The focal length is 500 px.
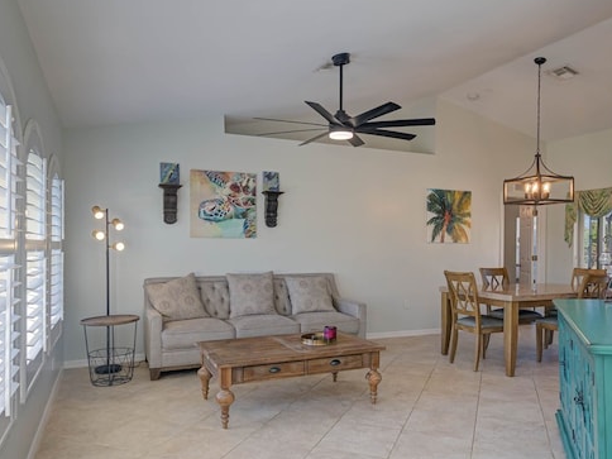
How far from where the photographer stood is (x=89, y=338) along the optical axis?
17.4 ft

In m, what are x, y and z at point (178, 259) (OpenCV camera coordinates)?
(-1.43, 0.34, 5.67)

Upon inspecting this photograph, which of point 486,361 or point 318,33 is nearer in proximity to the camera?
point 318,33

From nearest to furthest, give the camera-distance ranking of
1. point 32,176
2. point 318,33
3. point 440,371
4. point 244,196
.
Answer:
1. point 32,176
2. point 318,33
3. point 440,371
4. point 244,196

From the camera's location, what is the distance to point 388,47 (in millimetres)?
4235

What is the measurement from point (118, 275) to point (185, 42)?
9.67 ft

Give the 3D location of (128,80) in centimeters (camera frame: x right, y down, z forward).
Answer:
(-139, -117, 397)

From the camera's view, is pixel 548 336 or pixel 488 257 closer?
pixel 548 336

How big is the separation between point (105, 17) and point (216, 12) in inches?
24.3

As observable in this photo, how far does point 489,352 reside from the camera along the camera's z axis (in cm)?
582

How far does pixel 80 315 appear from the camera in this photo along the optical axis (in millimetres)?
5267

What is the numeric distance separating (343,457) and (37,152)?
2688 millimetres

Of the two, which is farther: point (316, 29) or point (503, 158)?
point (503, 158)

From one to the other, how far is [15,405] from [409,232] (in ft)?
17.7

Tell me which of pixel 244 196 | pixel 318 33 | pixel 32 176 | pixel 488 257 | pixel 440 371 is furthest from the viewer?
pixel 488 257

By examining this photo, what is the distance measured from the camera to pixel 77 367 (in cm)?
520

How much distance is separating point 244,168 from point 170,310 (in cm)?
188

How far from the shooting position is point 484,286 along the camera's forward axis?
18.8ft

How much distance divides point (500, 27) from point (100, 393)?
4.58 meters

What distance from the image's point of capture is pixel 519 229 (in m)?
8.82

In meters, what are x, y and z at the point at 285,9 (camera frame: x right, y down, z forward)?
(-0.13, -1.36, 3.12)

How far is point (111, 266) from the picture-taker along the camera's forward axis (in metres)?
5.41

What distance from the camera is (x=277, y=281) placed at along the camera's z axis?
5.98m
